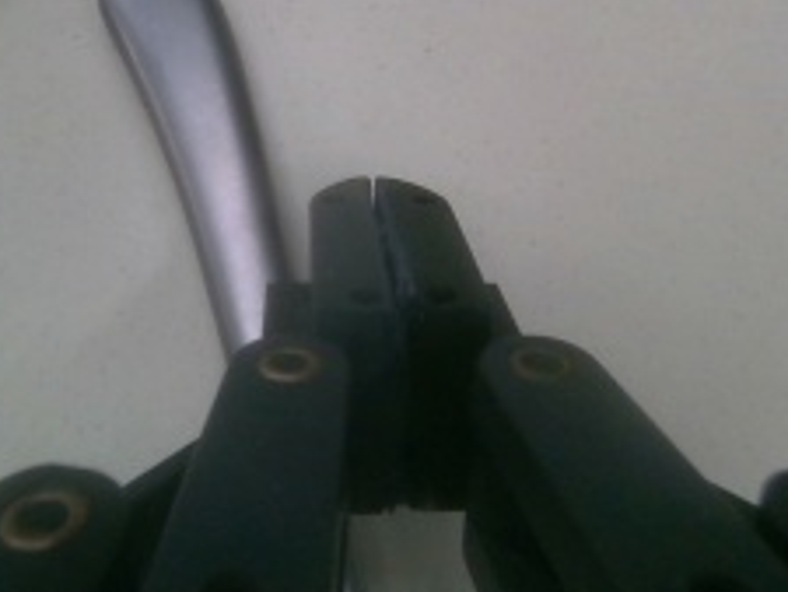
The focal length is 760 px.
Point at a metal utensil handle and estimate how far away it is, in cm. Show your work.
Position in the image: (194, 120)
Edge pixels: (165, 158), (254, 126)
Size in pixels = √((254 - 165)² + (158 - 126)²) = 95 px
Physical size ≈ 1.5 cm
Distance = focal length · physical size / size in pixels = 760 · 1.5 / 95 = 12.0 cm
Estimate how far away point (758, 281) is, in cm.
11.8
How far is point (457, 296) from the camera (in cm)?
7.8
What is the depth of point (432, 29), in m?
0.130
